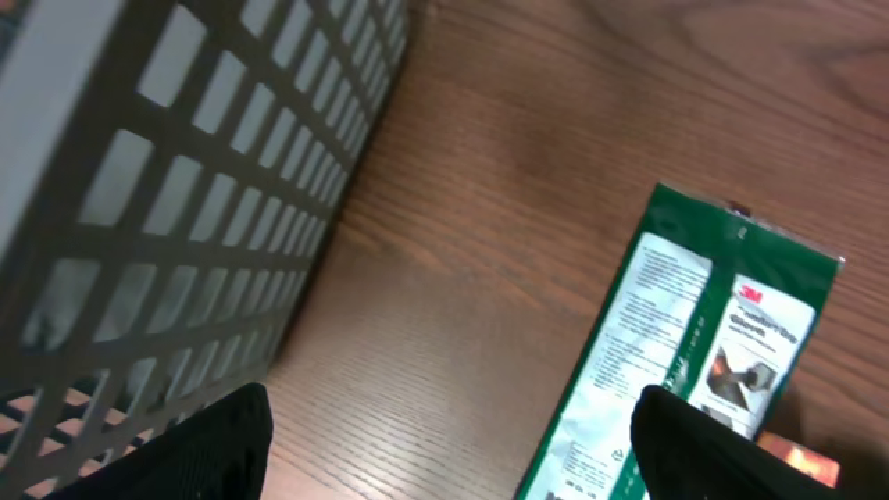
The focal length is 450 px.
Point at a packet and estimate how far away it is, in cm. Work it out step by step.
Location: (717, 296)
Endpoints: (590, 336), (766, 416)
Apparent size = √((766 - 590)² + (416 - 336)²) = 193 px
True size ≈ 12.9 cm
Distance from the camera = focal length × true size / apparent size = 450 × 12.9 / 193 = 30.1 cm
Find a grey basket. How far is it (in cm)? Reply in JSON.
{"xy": [189, 109], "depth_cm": 13.2}
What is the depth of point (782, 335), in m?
0.311
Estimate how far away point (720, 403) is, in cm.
30.2
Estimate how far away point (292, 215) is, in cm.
23.8
